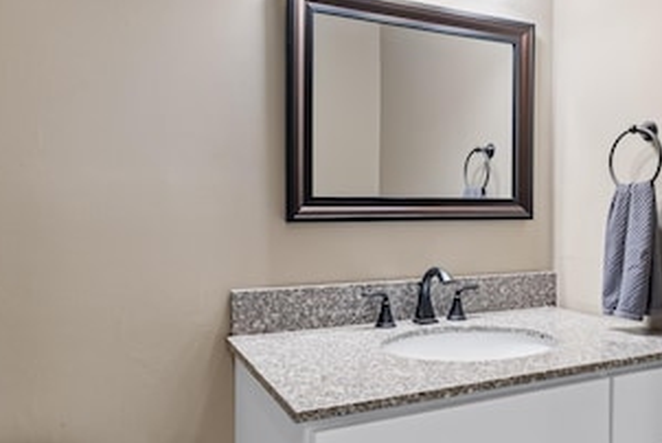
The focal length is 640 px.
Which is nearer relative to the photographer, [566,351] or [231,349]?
[566,351]

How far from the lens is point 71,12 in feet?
4.53

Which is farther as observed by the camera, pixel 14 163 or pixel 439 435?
pixel 14 163

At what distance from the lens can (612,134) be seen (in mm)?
1574

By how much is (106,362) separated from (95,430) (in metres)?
0.14

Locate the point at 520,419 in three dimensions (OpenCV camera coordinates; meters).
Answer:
(0.34, 0.36, 1.11)

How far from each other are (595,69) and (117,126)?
3.91 ft

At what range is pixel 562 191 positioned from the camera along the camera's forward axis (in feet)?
5.82

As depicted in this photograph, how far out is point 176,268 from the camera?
1.46 meters

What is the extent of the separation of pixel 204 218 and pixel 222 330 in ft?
0.83

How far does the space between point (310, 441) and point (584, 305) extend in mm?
1031

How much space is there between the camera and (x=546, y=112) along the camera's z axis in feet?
5.90

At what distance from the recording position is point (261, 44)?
1.51 meters

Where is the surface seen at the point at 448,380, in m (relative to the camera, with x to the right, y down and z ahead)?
(0.21, 0.27, 1.08)

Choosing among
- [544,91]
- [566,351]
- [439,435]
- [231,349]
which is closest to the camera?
[439,435]

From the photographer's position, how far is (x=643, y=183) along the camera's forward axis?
56.2 inches

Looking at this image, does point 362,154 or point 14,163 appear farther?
point 362,154

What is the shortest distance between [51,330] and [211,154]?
0.47 meters

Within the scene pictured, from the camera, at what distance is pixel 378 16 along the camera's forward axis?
1.59m

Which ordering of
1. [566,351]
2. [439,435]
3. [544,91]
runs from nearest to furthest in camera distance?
[439,435], [566,351], [544,91]

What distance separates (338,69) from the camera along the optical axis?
5.12 feet

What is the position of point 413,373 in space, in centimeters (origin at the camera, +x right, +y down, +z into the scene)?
(15, 27, 113)

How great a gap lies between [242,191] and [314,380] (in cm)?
54
